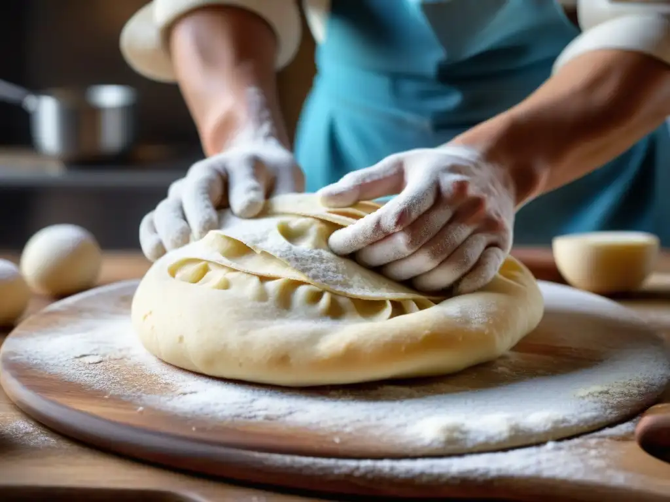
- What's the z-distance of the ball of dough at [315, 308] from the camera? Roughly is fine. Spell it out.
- eighty-one centimetres
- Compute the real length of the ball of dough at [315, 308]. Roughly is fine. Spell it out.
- twenty-seven centimetres
